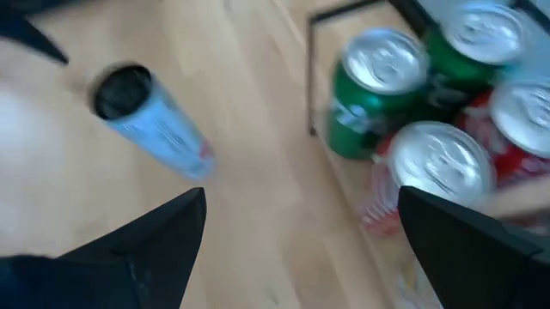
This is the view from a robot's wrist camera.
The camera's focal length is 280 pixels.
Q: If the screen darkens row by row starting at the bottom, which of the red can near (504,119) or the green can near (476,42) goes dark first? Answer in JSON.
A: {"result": "the red can"}
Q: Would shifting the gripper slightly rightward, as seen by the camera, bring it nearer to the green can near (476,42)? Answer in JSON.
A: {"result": "yes"}
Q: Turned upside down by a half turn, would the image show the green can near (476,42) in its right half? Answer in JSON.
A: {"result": "no"}
